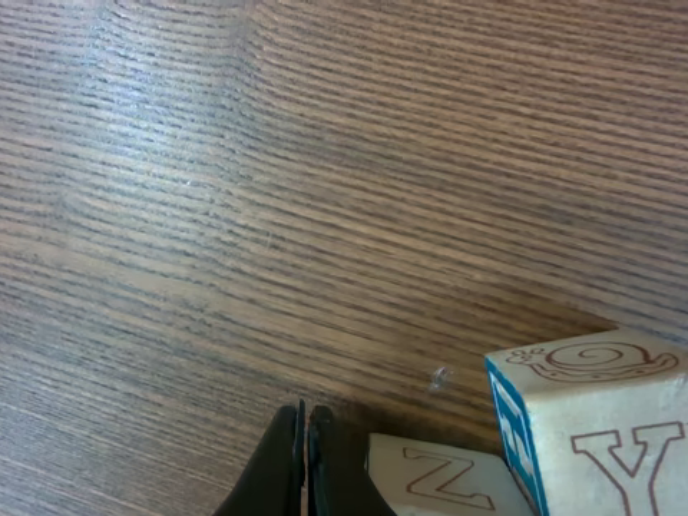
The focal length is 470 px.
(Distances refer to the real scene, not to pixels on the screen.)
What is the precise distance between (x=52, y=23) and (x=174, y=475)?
0.12 m

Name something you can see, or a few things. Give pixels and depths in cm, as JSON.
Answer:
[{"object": "letter block", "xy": [596, 429], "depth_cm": 7.9}]

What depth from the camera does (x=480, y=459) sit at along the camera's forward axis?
0.10 meters

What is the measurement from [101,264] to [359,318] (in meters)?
0.07

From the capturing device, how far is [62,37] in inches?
4.46

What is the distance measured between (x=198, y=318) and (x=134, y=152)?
4.5 cm

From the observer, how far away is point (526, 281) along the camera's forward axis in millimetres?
108

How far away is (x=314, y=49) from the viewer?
10.9 cm

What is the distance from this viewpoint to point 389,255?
11.0 centimetres

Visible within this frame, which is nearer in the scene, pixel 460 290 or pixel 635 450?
pixel 635 450

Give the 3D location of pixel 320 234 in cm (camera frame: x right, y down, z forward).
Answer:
(-0.6, -0.6, 11.1)

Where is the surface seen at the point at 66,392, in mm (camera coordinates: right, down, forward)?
(-74, 36, 118)

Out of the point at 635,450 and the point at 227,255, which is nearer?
the point at 635,450

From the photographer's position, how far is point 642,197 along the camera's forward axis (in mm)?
106

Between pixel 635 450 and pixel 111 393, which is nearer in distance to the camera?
pixel 635 450

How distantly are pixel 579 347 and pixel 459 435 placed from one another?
0.03 metres

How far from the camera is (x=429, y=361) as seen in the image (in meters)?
0.11

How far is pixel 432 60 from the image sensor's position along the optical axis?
0.11 meters
